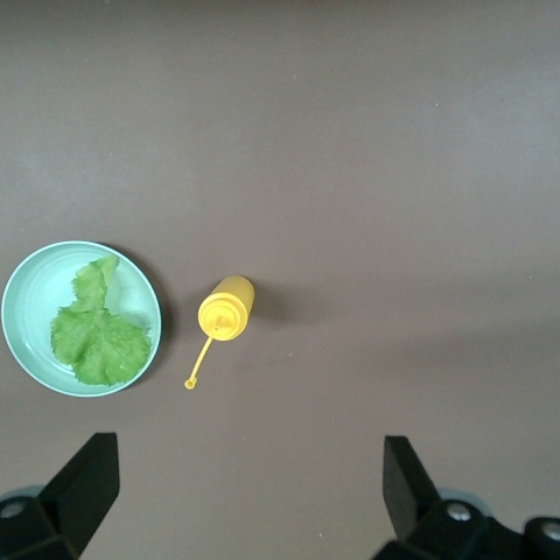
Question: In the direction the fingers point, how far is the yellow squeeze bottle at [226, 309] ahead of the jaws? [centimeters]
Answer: approx. 26.5 centimetres

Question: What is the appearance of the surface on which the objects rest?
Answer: A plain, greyish-brown flat surface.

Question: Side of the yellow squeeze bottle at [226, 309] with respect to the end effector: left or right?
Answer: left

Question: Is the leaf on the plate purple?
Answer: No, the leaf is green.

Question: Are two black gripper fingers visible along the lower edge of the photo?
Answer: Yes, two are visible.

